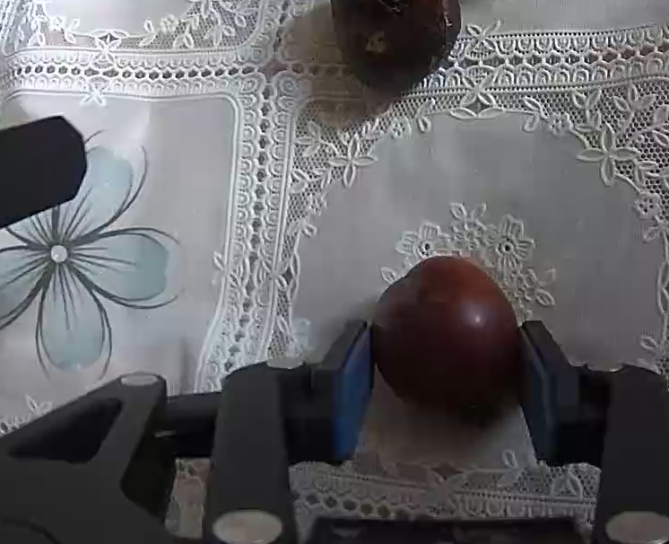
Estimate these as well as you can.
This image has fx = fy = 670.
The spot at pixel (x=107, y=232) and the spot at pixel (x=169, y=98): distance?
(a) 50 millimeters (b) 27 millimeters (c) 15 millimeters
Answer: a
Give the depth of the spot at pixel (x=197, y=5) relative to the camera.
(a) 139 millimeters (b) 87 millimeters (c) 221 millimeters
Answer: c
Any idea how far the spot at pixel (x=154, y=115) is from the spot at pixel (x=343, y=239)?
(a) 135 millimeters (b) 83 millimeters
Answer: b
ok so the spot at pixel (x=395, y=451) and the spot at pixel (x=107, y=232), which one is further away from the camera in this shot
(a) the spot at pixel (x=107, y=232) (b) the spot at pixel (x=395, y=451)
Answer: a
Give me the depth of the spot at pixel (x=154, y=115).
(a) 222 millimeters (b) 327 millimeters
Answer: a
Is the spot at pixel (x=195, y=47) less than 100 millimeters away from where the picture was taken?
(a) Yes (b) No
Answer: b
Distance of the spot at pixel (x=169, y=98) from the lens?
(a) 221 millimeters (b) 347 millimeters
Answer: a
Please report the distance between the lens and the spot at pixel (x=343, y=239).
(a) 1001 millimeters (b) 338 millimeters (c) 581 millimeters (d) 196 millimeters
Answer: d
